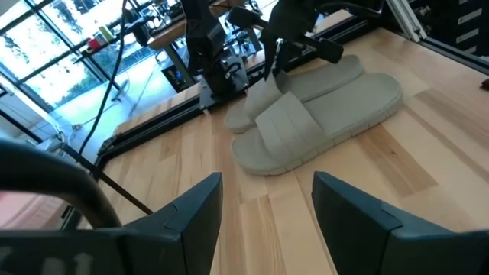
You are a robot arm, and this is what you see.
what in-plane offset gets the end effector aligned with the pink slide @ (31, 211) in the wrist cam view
The alignment correction needed for the pink slide @ (31, 211) in the end effector's frame is 7.9 in left and 3.1 in down.
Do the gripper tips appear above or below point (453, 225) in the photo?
The gripper tips appear above point (453, 225) in the photo.
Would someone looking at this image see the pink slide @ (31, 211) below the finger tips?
Yes.
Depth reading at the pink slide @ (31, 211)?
From the lens, the pink slide @ (31, 211) is about 8.5 in away.
